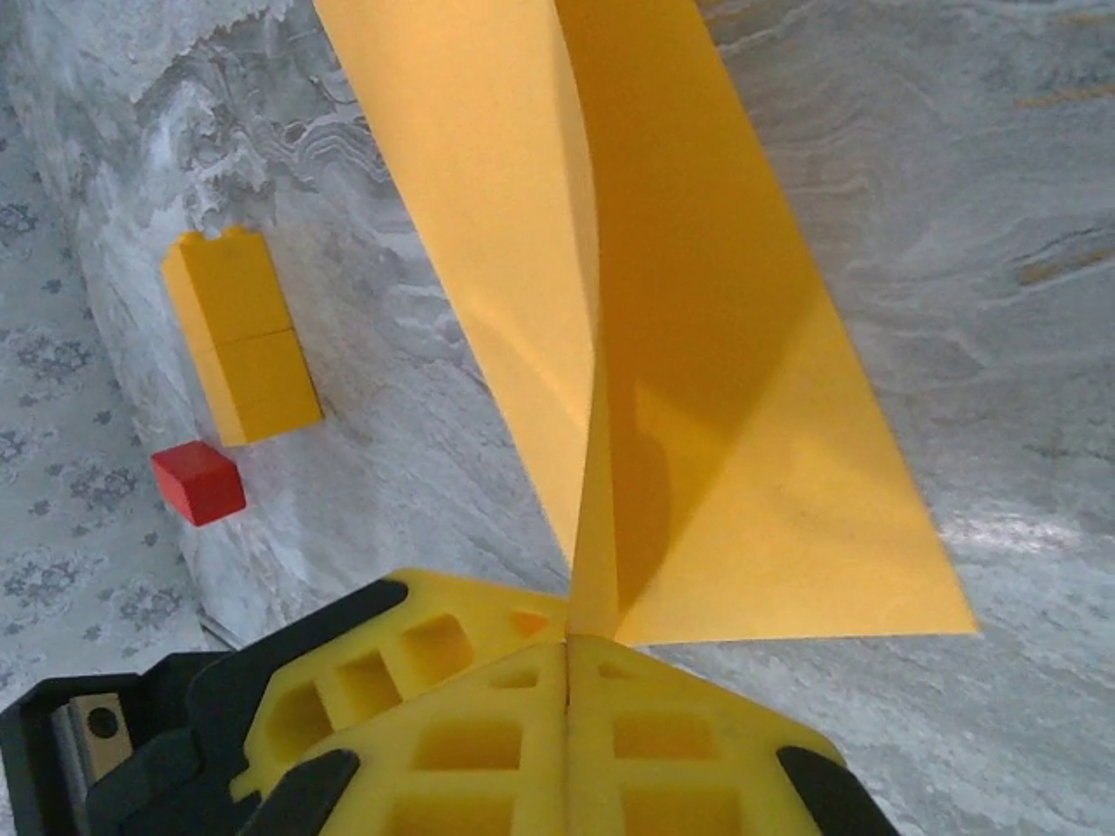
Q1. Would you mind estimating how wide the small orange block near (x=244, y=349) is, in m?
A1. ~0.041 m

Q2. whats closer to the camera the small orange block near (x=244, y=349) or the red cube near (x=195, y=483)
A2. The small orange block

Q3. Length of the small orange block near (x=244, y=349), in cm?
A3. ~7.8 cm

